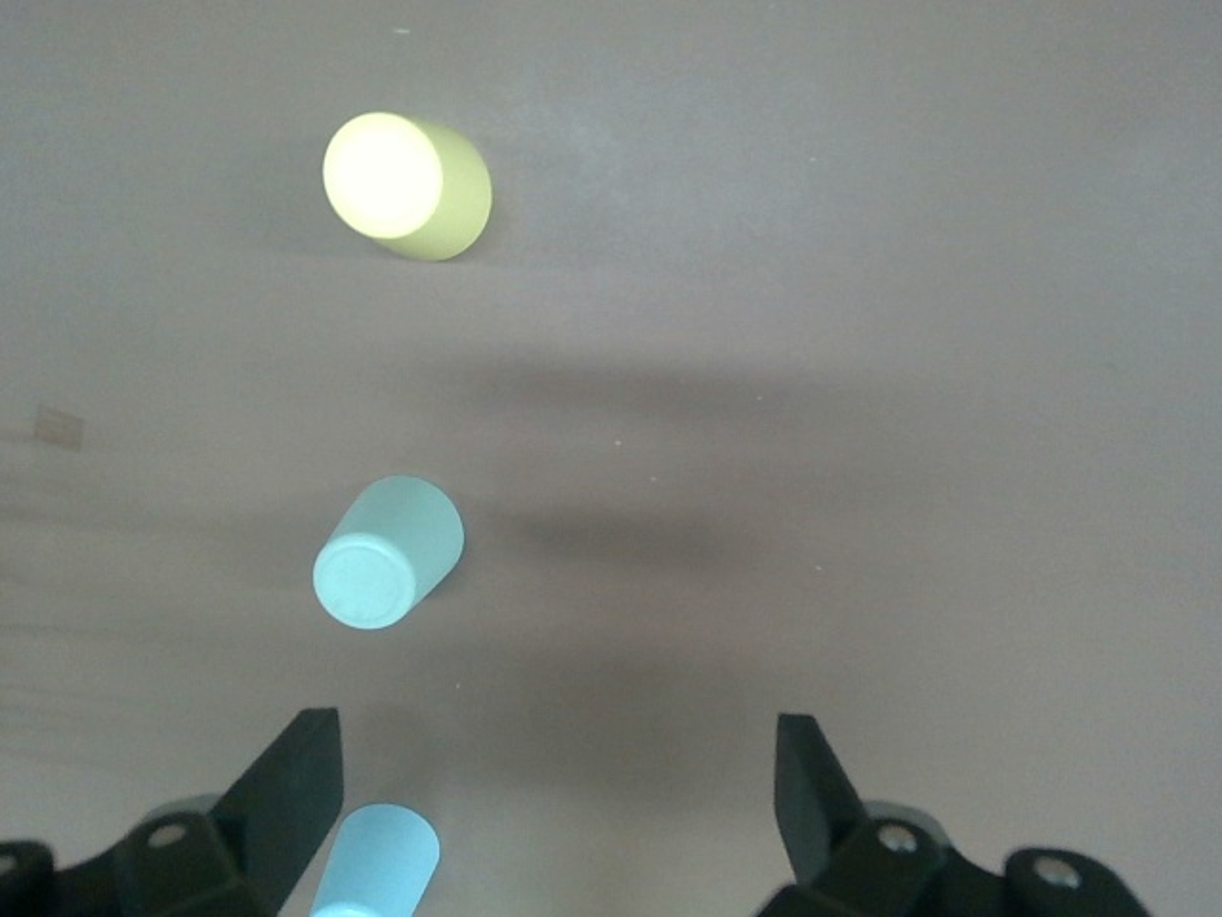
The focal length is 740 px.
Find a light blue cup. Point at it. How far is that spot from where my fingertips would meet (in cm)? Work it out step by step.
Where the fingertips would meet: at (567, 730), depth ≈ 16.4 cm
Light blue cup: at (396, 543), depth ≈ 39.5 cm
Forward = object depth - fingertip depth = 39.5 - 16.4 = 23.1 cm
Right of the fingertips ≈ -10.7 cm
Down from the fingertips ≈ -1.6 cm
Distance = √(forward² + right² + down²) = √(23.1² + (-10.7)² + (-1.6)²) = 25.5 cm
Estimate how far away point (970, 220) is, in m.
0.426
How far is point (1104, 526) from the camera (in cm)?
47.2
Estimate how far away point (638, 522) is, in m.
0.475
